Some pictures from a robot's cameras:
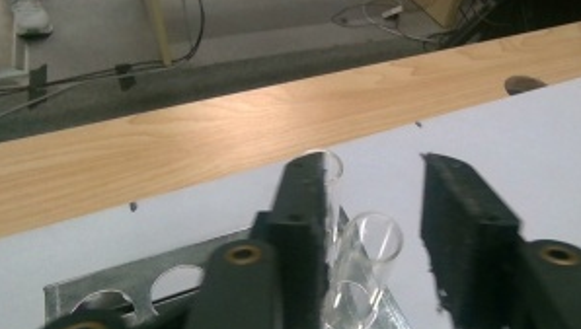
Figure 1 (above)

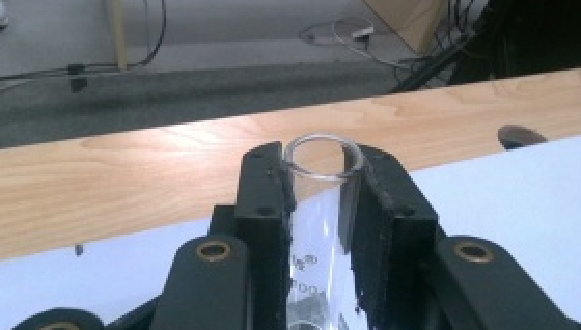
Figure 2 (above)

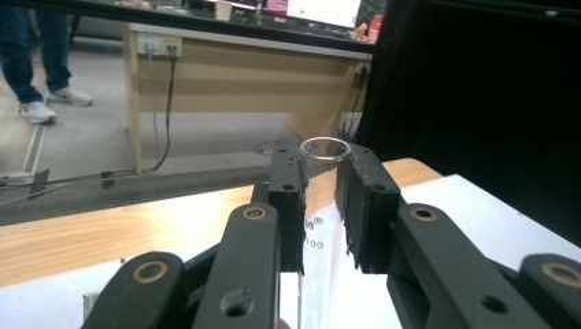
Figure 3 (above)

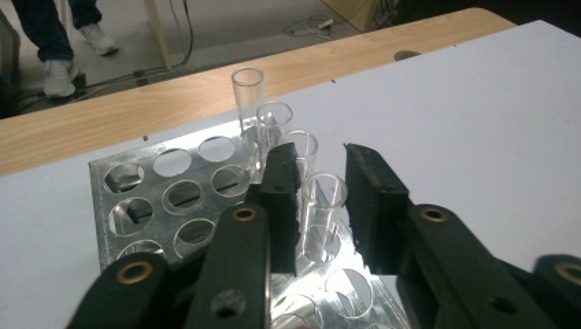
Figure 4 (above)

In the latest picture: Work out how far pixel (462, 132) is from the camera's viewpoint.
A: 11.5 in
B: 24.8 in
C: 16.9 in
A
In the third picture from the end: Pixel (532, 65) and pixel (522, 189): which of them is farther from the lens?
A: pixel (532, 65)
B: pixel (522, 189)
A
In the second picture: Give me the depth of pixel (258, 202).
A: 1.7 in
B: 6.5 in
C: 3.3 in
C
